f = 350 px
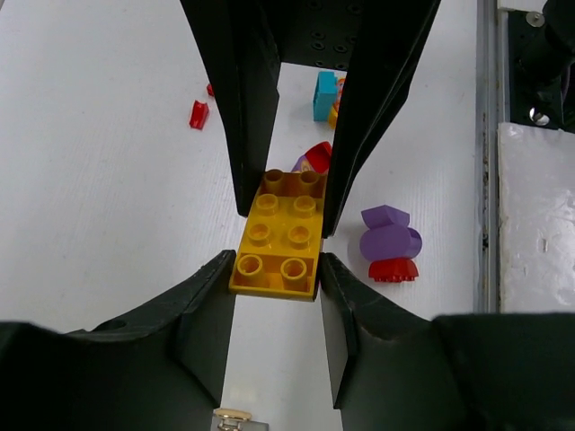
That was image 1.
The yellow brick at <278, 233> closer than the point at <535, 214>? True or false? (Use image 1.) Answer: true
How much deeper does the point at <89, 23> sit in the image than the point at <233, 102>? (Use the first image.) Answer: 37.4 cm
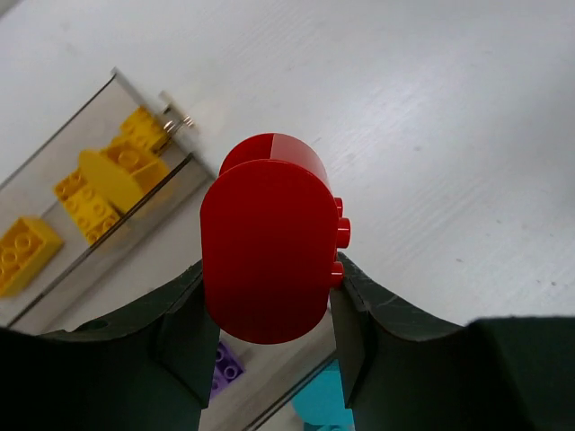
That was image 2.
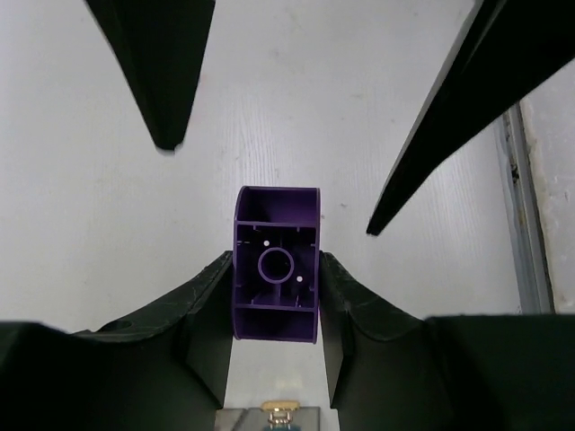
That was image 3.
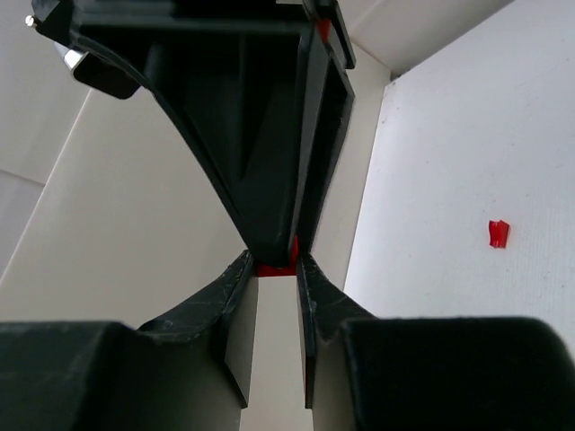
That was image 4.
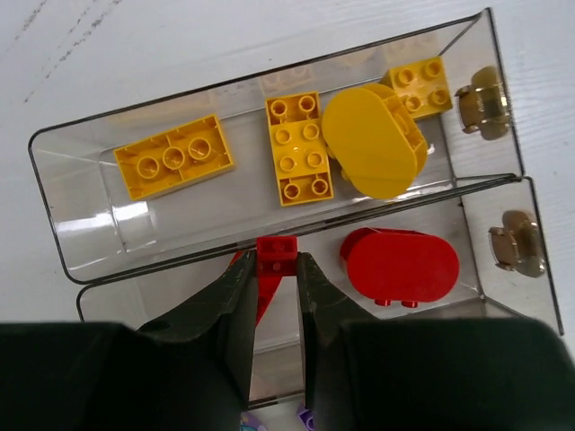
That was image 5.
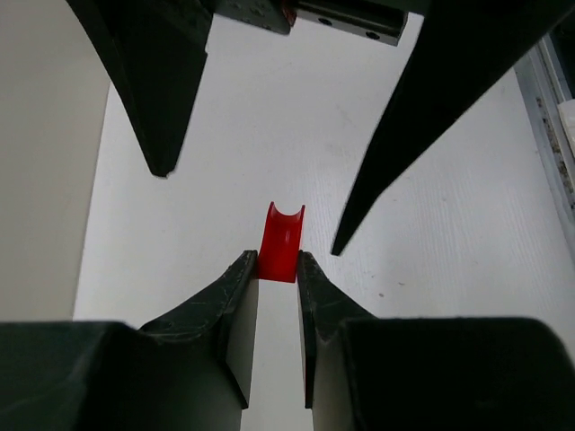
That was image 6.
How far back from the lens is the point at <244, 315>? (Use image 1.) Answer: 41.0 cm
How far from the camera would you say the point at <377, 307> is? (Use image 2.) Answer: 8.5 cm
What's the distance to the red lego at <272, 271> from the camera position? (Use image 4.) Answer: 11.7 cm
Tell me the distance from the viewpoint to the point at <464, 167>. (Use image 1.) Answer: 47.5 cm
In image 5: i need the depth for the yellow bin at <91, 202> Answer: 21.8 cm
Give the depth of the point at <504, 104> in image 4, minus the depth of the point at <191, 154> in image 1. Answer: 7.0 cm
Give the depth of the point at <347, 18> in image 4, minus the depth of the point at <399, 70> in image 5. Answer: 56.9 cm
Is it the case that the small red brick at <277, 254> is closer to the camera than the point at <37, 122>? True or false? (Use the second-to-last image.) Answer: true
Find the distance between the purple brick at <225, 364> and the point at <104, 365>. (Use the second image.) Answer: 23.0 cm
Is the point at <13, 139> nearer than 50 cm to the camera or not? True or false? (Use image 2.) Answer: true
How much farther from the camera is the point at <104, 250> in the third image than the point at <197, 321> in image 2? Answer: 32.6 cm
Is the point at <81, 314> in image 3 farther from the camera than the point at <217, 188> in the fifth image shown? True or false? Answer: true
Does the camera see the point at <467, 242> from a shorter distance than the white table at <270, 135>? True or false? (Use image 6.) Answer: true
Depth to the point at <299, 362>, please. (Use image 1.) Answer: 39.9 cm
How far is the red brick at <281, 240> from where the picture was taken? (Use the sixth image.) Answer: 14.3 cm
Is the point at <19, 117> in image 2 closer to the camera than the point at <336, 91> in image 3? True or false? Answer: true
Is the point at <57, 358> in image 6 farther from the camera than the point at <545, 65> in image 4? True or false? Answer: false
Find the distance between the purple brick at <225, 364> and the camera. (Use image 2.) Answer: 26.5 cm
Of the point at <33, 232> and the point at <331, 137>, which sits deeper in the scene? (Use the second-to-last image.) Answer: the point at <33, 232>
